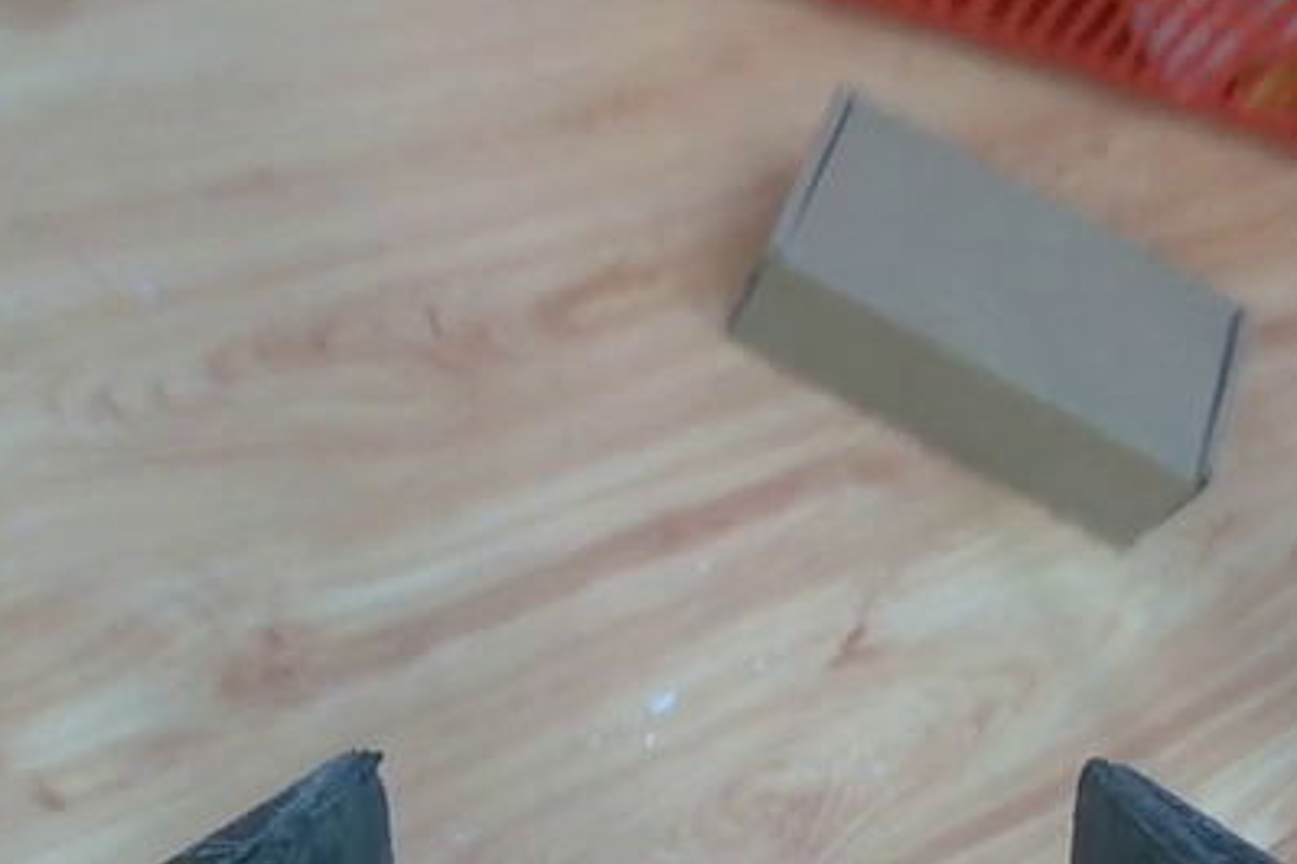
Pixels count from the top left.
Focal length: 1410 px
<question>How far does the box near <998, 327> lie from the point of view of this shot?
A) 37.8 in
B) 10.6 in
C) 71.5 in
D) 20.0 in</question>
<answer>D</answer>
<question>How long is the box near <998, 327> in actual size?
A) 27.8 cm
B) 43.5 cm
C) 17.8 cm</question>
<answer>C</answer>
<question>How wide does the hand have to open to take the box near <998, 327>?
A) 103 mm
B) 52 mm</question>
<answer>A</answer>
